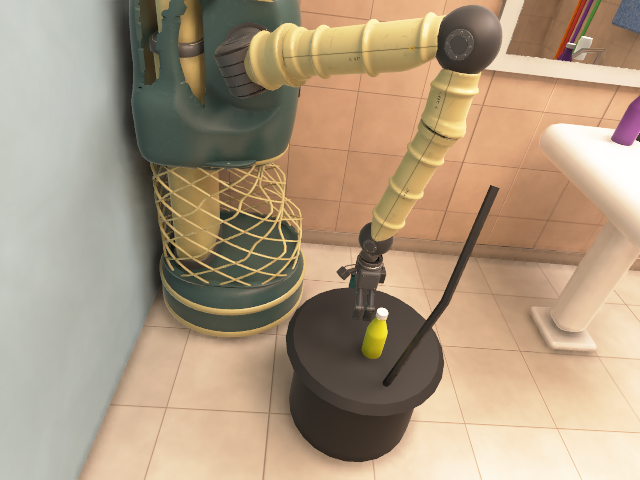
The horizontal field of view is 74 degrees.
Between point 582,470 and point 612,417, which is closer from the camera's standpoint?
point 582,470

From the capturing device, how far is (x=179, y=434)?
4.112 feet

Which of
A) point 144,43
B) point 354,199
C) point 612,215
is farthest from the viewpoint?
point 354,199

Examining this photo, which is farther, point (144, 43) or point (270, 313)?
point (270, 313)

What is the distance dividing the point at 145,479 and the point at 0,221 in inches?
31.42

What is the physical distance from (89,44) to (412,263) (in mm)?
1544

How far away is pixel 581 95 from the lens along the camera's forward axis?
5.422 ft

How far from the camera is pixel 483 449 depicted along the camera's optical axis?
132.3 cm

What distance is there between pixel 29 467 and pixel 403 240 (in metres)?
1.624

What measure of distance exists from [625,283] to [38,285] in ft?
7.980

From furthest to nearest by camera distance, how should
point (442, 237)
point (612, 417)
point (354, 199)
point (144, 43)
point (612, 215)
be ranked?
point (442, 237) > point (354, 199) > point (612, 417) > point (612, 215) > point (144, 43)

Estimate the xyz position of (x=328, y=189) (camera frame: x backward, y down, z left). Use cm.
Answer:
(-189.6, -22.7, -3.8)

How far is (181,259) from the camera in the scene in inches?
55.53

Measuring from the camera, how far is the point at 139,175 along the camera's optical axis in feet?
4.560

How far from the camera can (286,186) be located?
74.19 inches

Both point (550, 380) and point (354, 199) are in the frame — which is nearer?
point (550, 380)

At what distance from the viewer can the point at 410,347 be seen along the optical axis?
1025 mm

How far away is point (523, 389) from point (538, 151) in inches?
38.32

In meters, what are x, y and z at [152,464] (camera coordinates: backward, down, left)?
(-1.178, 0.626, 0.467)

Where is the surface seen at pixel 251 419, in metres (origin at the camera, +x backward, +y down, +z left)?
(-1.316, 0.559, 0.213)

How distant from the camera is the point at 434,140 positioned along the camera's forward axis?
0.828 meters

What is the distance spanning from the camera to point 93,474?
1.141 m

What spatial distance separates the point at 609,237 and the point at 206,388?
1460 mm
